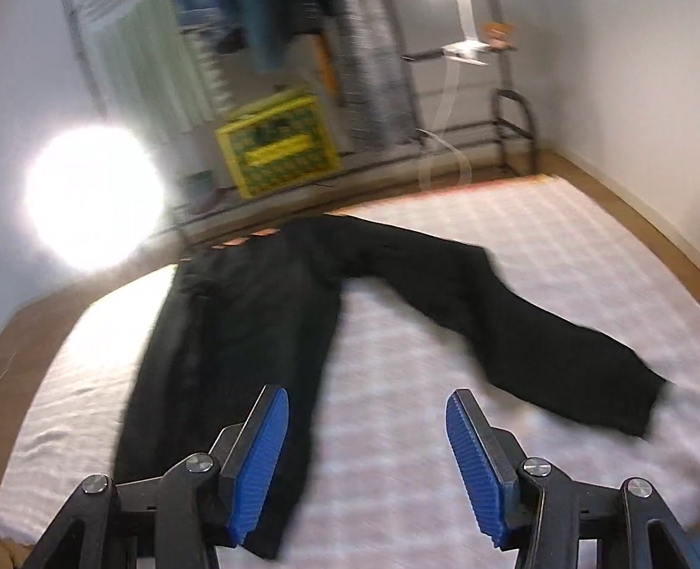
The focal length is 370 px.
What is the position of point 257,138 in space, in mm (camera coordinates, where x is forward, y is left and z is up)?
(1113, 301, 472)

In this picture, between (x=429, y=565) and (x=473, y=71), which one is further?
(x=473, y=71)

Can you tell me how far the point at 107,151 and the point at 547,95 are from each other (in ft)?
5.978

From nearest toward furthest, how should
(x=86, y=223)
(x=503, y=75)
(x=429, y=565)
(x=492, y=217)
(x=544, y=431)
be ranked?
(x=429, y=565) < (x=544, y=431) < (x=492, y=217) < (x=86, y=223) < (x=503, y=75)

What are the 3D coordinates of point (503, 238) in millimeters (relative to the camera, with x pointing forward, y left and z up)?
(532, -233, 71)

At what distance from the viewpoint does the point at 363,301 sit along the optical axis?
19.06 inches

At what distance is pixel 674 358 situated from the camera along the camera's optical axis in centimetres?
28.6

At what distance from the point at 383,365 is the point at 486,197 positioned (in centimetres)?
41.7

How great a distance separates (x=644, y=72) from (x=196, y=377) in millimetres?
1460

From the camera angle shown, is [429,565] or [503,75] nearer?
[429,565]

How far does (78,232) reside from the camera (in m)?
0.785

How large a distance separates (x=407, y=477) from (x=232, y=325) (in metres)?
0.329

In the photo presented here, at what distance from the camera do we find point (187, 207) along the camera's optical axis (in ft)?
4.460

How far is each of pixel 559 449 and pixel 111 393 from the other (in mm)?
623

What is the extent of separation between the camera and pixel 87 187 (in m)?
0.777

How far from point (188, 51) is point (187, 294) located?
3.038ft

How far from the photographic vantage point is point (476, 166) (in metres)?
1.512

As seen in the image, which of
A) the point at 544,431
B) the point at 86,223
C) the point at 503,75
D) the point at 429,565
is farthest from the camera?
the point at 503,75

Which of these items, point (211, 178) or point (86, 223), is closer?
point (86, 223)

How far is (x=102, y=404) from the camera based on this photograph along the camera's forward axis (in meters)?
0.485

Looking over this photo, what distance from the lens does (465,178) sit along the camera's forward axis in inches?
56.76

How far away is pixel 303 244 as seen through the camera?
63.0 centimetres

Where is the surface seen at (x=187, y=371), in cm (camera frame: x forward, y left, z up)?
(46.1, 22.1, -11.7)
